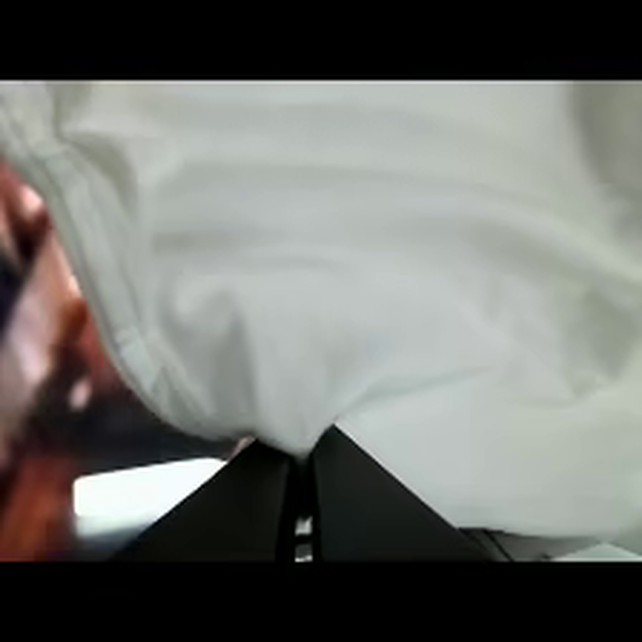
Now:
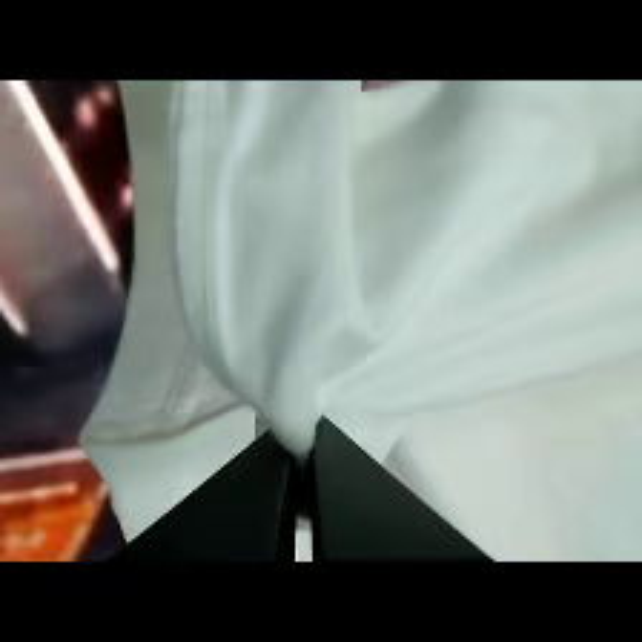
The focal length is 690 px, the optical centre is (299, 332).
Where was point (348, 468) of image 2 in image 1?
on the gripper
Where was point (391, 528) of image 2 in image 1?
on the gripper
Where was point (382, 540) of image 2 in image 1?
on the gripper
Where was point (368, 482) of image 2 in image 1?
on the gripper
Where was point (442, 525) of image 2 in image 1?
on the gripper
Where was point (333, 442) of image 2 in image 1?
on the gripper
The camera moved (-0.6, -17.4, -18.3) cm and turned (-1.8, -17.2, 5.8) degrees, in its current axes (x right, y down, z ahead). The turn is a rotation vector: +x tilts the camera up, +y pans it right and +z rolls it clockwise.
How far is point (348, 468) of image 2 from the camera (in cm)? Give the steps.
Match in image 1: it moves with the camera, so can't triangulate
Estimated depth ≈ 14.2 cm
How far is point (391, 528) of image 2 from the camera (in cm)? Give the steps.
Match in image 1: it moves with the camera, so can't triangulate
Estimated depth ≈ 12.3 cm
